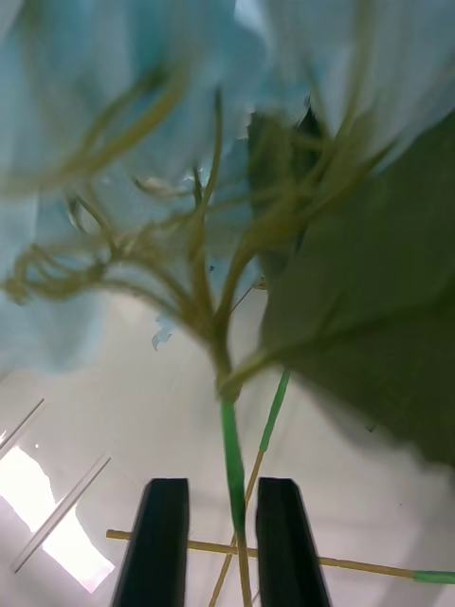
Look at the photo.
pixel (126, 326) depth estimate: 218 millimeters
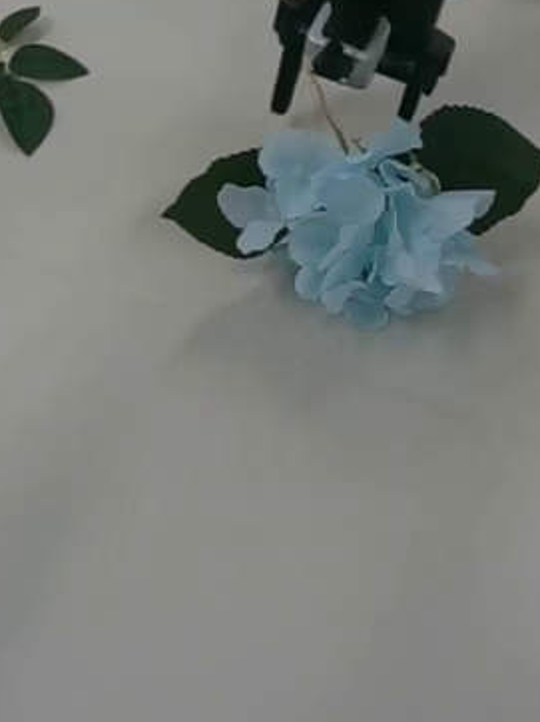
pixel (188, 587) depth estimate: 395 millimeters
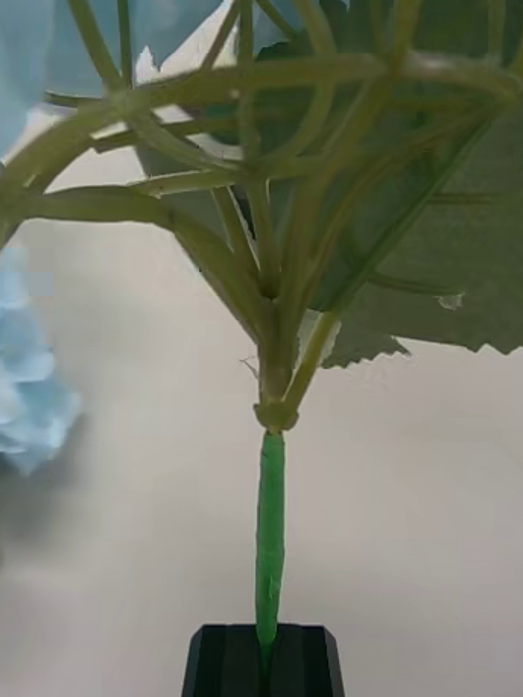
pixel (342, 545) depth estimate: 329 millimeters
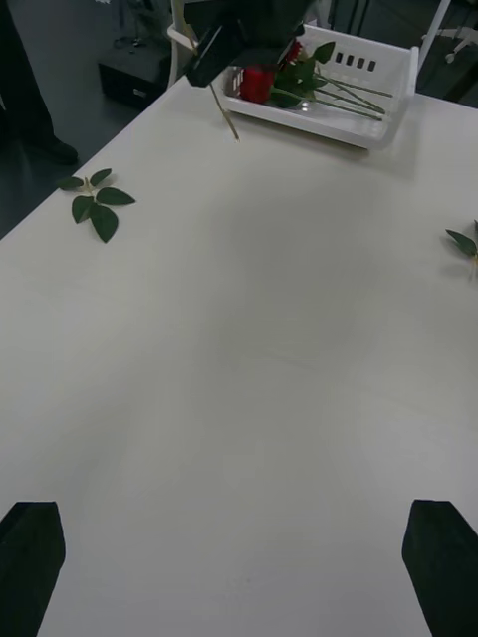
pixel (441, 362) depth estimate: 486 millimeters
